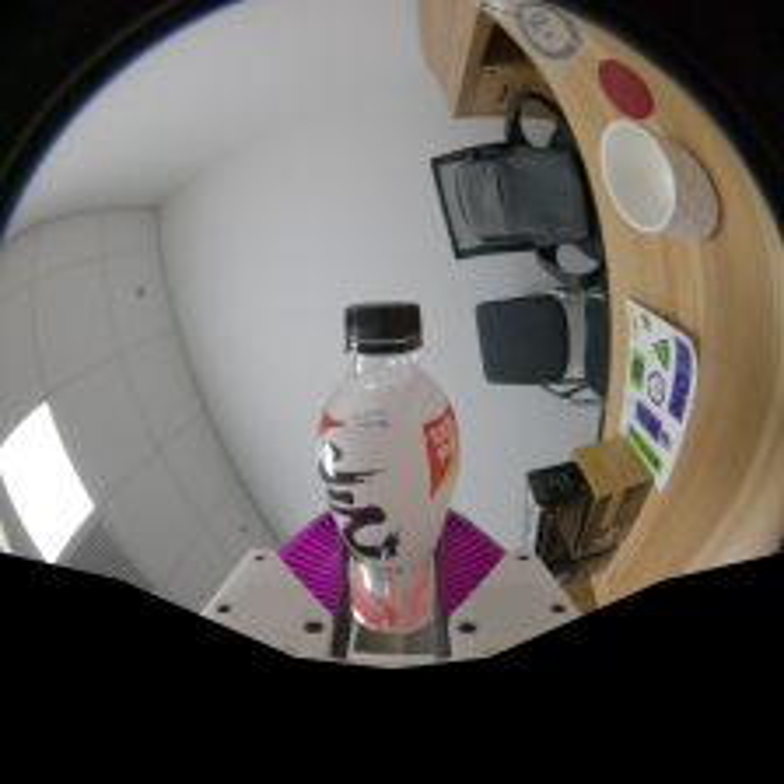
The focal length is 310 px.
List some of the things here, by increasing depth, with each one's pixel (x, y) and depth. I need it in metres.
1. cardboard box: [617, 481]; 0.281 m
2. black box: [561, 481]; 0.318 m
3. black office chair: [495, 197]; 0.763 m
4. black chair: [523, 341]; 1.165 m

